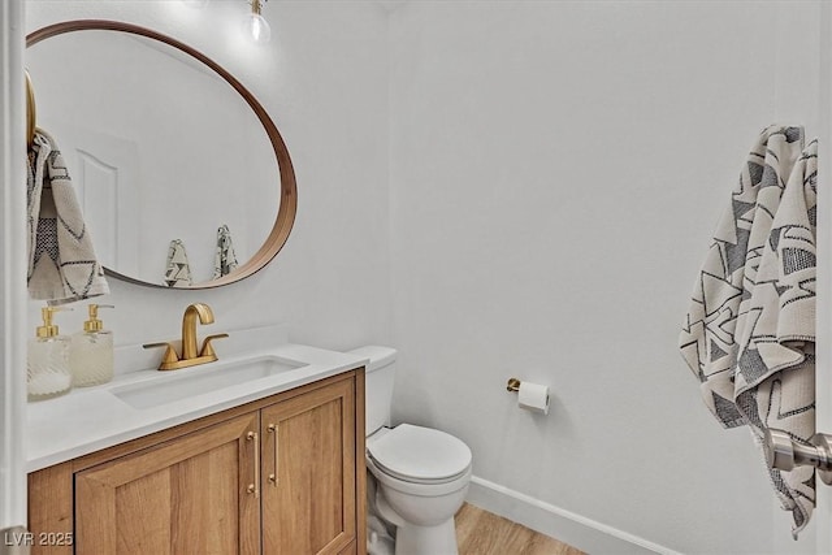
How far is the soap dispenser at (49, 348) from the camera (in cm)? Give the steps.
Edge pixels: (47, 306), (49, 398)
Real size ~ 22.9 cm
Size in pixels = sqrt((49 - 47)**2 + (398 - 306)**2) = 92 px
Focal length ~ 410 px
Depth = focal length * real size / size in pixels = 410 * 22.9 / 92 = 102.1 cm
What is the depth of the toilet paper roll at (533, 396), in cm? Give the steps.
Edge pixels: (521, 381), (547, 413)
Real size ~ 17.0 cm
Size in pixels = sqrt((547 - 521)**2 + (413 - 381)**2) = 41 px
Depth = focal length * real size / size in pixels = 410 * 17.0 / 41 = 170.0 cm
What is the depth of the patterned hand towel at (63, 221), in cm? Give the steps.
Edge pixels: (36, 129), (93, 297)
Real size ~ 36.6 cm
Size in pixels = sqrt((93 - 36)**2 + (297 - 129)**2) = 177 px
Depth = focal length * real size / size in pixels = 410 * 36.6 / 177 = 84.8 cm
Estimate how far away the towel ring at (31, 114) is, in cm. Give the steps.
Edge pixels: (28, 72), (30, 148)
Real size ~ 12.8 cm
Size in pixels = sqrt((30 - 28)**2 + (148 - 72)**2) = 76 px
Depth = focal length * real size / size in pixels = 410 * 12.8 / 76 = 69.1 cm
